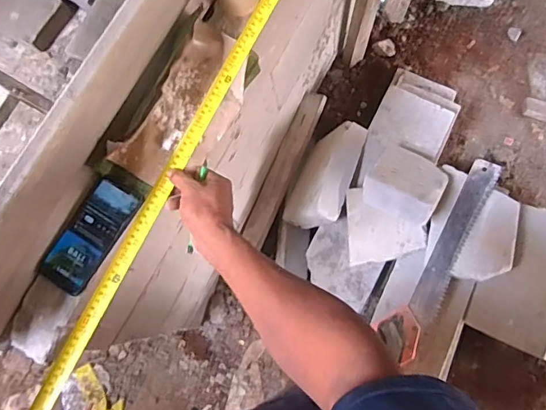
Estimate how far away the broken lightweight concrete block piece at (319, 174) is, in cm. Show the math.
Edges: (345, 121), (307, 229)
Actual size parallel to the image plane ≈ 31.0 cm
Size in pixels = sqrt((345 - 307)^2 + (229 - 121)^2) = 114 px
Focal length ≈ 450 px
Depth = focal length * actual size / size in pixels = 450 * 31.0 / 114 = 122.4 cm
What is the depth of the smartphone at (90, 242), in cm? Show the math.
Edges: (125, 185), (55, 286)
Actual size parallel to the image plane ≈ 17.3 cm
Size in pixels = sqrt((125 - 55)^2 + (286 - 185)^2) = 123 px
Depth = focal length * actual size / size in pixels = 450 * 17.3 / 123 = 63.3 cm
